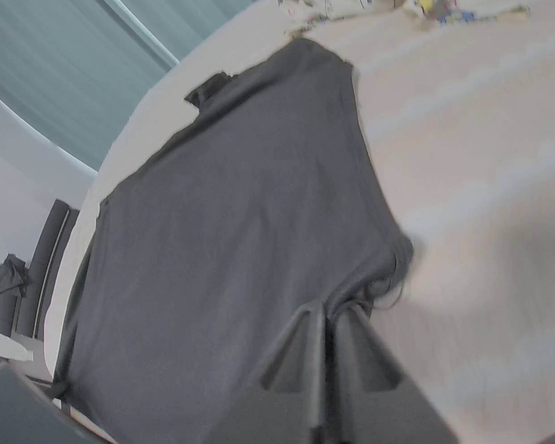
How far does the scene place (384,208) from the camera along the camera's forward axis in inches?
4.86

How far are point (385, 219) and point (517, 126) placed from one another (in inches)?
3.89

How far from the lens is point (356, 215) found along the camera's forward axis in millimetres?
133

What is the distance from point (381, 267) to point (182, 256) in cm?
18.1

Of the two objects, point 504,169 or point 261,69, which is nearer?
point 504,169

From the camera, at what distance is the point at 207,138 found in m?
0.29

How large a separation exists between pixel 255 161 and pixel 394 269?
152mm

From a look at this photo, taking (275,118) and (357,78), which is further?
(275,118)

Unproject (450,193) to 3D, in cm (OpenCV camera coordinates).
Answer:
(9.0, -1.2, 10.0)

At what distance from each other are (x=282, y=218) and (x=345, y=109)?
3.87 inches

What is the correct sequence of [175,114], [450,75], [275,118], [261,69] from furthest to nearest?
1. [175,114]
2. [261,69]
3. [275,118]
4. [450,75]

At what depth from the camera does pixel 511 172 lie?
8.0cm

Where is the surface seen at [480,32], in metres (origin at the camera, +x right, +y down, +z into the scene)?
(0.167, -0.157, 0.107)

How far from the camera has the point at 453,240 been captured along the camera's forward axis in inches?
3.67

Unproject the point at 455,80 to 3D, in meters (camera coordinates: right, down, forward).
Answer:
(0.124, -0.098, 0.114)

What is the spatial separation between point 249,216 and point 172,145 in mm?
246

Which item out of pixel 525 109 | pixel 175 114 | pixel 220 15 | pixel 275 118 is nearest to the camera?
pixel 525 109

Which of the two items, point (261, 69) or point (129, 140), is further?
point (129, 140)

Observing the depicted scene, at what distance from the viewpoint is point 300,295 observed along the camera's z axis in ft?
0.42

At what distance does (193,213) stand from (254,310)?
0.439 ft

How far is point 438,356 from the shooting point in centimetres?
8.2

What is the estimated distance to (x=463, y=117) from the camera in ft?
0.34

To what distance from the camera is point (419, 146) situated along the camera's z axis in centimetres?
12.0
